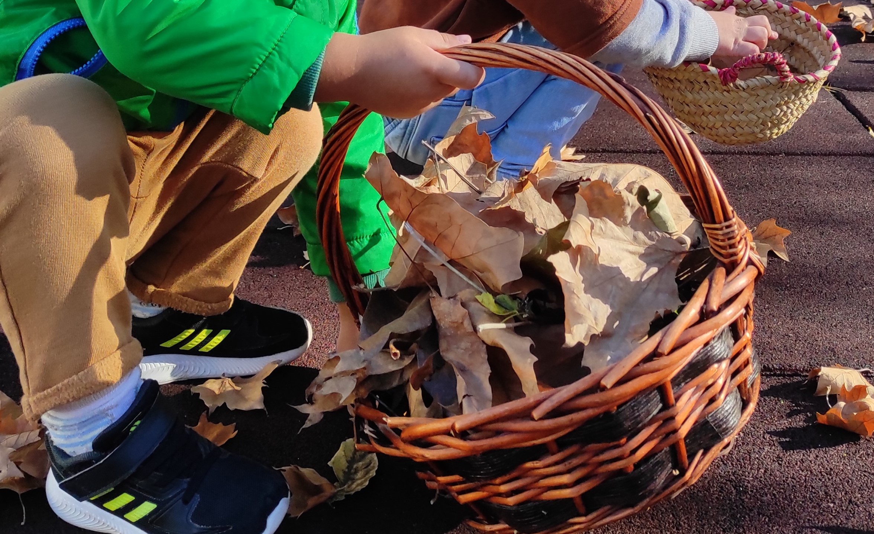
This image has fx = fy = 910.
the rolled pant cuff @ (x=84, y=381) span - 108 mm
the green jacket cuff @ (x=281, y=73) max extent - 96 mm
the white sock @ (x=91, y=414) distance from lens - 779 mm
